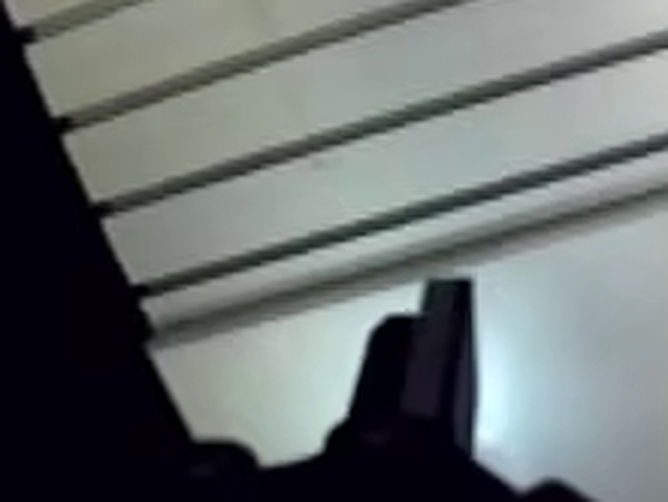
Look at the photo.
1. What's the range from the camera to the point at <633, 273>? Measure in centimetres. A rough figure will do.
57cm
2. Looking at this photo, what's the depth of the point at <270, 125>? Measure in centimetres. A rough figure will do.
57cm
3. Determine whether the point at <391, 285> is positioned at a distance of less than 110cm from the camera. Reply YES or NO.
YES
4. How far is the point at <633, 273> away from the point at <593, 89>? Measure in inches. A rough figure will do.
4in
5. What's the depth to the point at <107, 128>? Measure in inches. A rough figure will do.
23in
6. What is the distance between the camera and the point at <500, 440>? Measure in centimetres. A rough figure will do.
63cm
